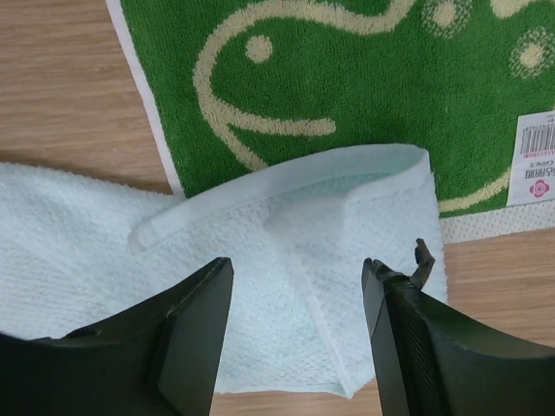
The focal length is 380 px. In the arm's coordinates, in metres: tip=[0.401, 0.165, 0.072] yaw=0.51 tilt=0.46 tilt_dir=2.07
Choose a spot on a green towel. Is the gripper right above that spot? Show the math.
Green towel: pixel (257, 78)
Spot straight below the gripper: (296, 227)
Gap right in the image: about -0.017 m
Gap up in the image: about 0.067 m
Image right, in the arm's axes = (cos(yaw), sin(yaw)) = (cos(0.51), sin(0.51)) = (0.873, 0.488)
Image up, in the arm's axes = (-sin(yaw), cos(yaw)) = (-0.488, 0.873)
Move = gap right * image right + gap up * image up = -0.017 * (0.873, 0.488) + 0.067 * (-0.488, 0.873) = (-0.048, 0.050) m
Target = tip + move = (0.401, 0.165) + (-0.048, 0.050) = (0.353, 0.215) m
Distance to move = sqrt((-0.048)^2 + 0.050^2) = 0.069 m
Lined up (within 0.02 m)? 0.069 >= 0.02, so no
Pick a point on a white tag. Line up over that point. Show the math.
White tag: pixel (540, 172)
Spot straight below the gripper: (296, 227)
Gap right in the image: about 0.124 m
Gap up in the image: about 0.022 m
Image right, in the arm's axes = (cos(yaw), sin(yaw)) = (cos(0.51), sin(0.51)) = (0.873, 0.488)
Image up, in the arm's axes = (-sin(yaw), cos(yaw)) = (-0.488, 0.873)
Move = gap right * image right + gap up * image up = 0.124 * (0.873, 0.488) + 0.022 * (-0.488, 0.873) = (0.098, 0.080) m
Target = tip + move = (0.401, 0.165) + (0.098, 0.080) = (0.499, 0.245) m
Distance to move = sqrt(0.098^2 + 0.080^2) = 0.127 m
Already lined up (within 0.02 m)? 0.127 >= 0.02, so no
